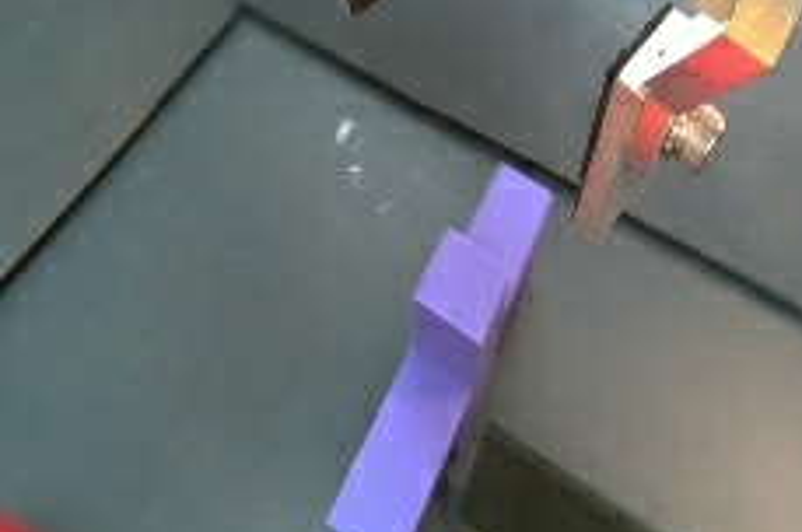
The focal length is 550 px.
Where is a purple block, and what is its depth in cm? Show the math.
Position in the image: (376, 523)
Opposite edges: (355, 462), (431, 487)
Size in pixels = √((431 − 355)² + (487 − 462)²) = 80 px
True size ≈ 3.1 cm
Distance = focal length × true size / size in pixels = 550 × 3.1 / 80 = 21.3 cm
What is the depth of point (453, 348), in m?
0.220
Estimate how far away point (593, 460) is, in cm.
28.8
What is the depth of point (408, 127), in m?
0.390
